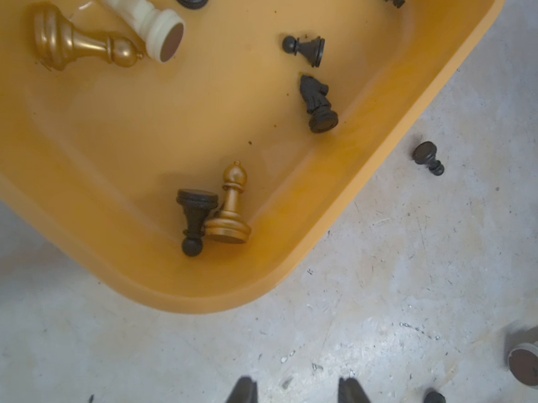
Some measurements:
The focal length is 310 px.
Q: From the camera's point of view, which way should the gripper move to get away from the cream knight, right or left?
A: right
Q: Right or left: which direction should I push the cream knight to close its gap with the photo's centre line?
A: right
